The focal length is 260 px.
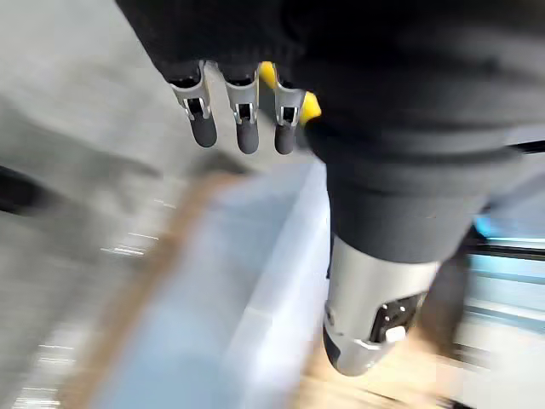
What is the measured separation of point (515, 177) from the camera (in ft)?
0.209

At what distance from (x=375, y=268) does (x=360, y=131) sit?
0.051 meters

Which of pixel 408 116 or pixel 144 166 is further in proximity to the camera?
pixel 144 166

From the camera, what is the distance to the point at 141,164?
1.644ft

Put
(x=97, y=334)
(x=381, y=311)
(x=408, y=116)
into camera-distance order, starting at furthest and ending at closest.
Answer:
(x=97, y=334), (x=381, y=311), (x=408, y=116)

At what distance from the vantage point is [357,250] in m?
0.092

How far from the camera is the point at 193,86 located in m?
0.129

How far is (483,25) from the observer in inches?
1.64

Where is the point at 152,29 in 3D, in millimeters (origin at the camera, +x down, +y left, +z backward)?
(-51, 36, -72)

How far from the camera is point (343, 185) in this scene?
0.259 ft

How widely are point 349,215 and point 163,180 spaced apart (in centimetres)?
51.8

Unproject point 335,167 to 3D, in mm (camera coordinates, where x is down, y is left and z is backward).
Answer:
(-13, -16, -76)

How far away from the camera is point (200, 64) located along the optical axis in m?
0.110

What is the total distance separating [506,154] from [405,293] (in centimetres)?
6.0

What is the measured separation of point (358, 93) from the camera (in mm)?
57

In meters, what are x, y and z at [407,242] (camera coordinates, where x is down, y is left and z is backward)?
(0.010, -0.040, -0.082)

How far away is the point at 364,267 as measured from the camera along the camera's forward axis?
0.095m

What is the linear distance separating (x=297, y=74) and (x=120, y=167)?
1.675 feet

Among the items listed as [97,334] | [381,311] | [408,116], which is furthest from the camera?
[97,334]

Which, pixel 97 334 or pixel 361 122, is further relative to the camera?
pixel 97 334

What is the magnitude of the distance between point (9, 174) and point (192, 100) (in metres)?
0.424

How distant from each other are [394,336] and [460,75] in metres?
0.112

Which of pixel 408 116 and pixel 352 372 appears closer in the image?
pixel 408 116
